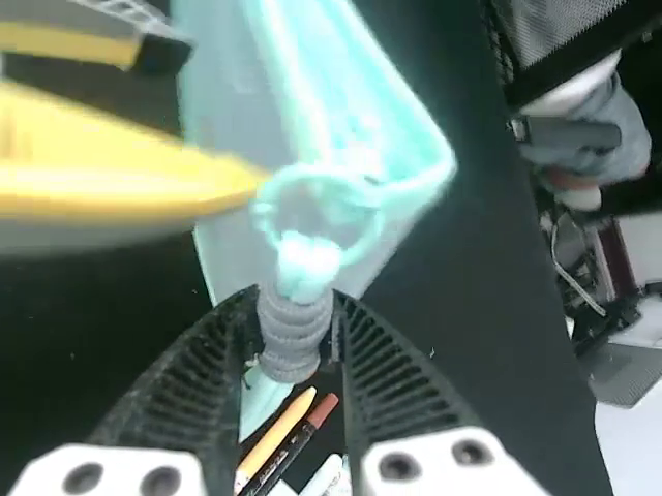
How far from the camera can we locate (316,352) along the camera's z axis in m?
0.125

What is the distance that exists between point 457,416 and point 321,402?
25.9cm

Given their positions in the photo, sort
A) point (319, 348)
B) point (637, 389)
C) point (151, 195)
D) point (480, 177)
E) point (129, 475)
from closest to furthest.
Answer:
point (129, 475) → point (151, 195) → point (319, 348) → point (480, 177) → point (637, 389)

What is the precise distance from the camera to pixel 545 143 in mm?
739

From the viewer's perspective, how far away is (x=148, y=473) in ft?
0.232

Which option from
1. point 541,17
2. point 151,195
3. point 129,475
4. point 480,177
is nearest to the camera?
point 129,475

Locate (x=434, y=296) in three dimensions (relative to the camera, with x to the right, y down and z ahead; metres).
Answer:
(0.093, 0.046, 0.395)

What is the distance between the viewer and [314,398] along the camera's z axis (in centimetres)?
32.9

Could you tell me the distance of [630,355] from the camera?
1.540 meters

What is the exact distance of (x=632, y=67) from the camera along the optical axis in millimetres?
1409

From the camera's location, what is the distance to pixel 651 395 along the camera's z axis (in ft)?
4.188

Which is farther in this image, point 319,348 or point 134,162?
point 319,348

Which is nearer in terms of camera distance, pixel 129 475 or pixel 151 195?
pixel 129 475

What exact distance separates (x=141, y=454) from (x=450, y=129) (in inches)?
15.90

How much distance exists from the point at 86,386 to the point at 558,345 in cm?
40.8

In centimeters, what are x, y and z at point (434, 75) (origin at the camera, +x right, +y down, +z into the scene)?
(10.0, -15.0, 42.7)

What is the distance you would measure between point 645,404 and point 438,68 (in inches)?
49.58

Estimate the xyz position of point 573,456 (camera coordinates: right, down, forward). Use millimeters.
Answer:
(239, 207, 452)

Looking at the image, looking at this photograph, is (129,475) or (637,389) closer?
(129,475)

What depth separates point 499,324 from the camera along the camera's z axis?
42.5 centimetres

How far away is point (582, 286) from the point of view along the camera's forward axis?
1.879 metres

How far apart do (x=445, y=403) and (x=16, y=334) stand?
0.819ft

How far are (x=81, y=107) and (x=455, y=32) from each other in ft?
1.102
